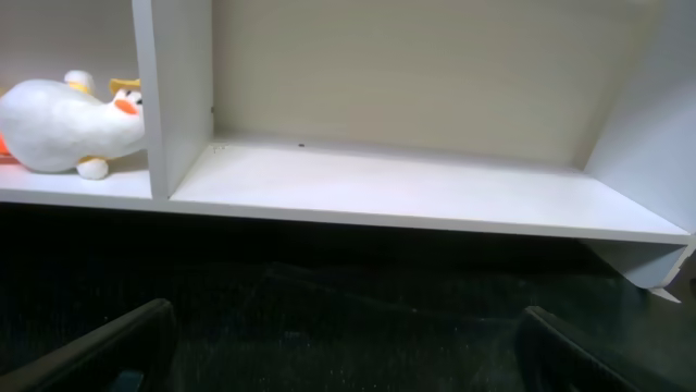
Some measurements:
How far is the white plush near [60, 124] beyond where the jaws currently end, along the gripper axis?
7.9in along the approach axis.

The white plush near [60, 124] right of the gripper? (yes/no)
no

